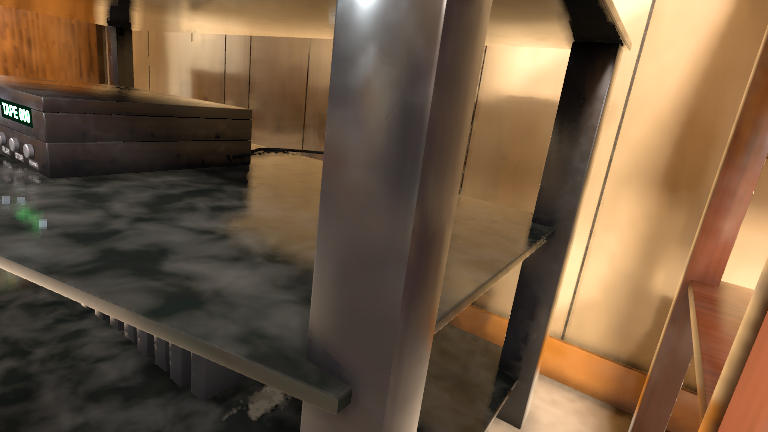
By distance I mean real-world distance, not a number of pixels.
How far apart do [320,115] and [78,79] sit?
2.767ft

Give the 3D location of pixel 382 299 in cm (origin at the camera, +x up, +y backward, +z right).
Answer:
(-3.5, -17.6, -0.1)

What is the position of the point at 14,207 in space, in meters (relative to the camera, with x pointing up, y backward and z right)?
(0.007, -0.363, -0.321)

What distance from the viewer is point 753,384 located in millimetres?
196

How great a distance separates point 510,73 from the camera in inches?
27.25

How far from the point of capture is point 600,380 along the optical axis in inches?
26.67

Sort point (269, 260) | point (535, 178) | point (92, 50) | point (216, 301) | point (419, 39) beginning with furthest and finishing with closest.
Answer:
point (92, 50) → point (535, 178) → point (269, 260) → point (216, 301) → point (419, 39)

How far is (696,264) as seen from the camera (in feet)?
1.66

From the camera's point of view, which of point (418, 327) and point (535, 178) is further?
point (535, 178)

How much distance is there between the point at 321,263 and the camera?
193 mm

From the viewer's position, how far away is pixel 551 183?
52.1cm

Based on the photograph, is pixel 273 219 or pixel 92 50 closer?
pixel 273 219

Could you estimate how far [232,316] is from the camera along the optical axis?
239 mm

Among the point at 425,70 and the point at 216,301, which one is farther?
the point at 216,301

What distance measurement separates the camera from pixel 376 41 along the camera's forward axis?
6.21 inches

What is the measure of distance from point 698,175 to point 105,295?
0.69 m

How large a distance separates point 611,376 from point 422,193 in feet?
2.20

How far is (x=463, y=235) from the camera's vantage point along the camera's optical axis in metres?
0.45

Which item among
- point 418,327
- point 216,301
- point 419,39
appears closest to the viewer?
point 419,39

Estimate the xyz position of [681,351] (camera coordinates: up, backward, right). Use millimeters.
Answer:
(-171, -529, 376)

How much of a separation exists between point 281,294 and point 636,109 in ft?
1.90

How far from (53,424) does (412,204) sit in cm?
47.4

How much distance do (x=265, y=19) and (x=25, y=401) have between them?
556 millimetres
